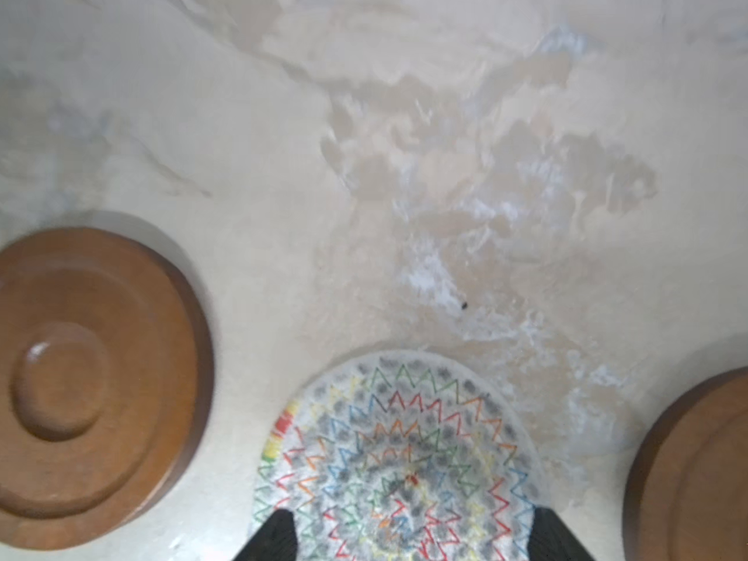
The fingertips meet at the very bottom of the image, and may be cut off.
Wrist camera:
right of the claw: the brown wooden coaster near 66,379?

no

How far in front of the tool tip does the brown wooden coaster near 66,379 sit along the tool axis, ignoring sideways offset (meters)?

0.061

